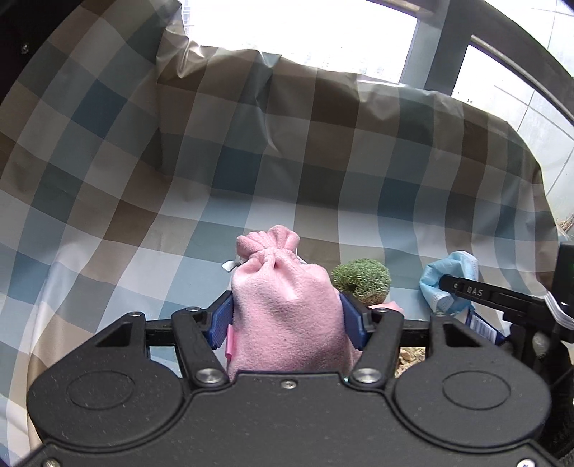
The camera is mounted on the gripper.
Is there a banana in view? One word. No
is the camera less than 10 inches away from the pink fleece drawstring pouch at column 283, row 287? Yes
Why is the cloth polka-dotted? It's checked, not polka-dotted.
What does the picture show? A black gripper with blue-padded fingers is at a pink fuzzy pouch on a checked cloth, with a green textured item and a light blue item behind it.
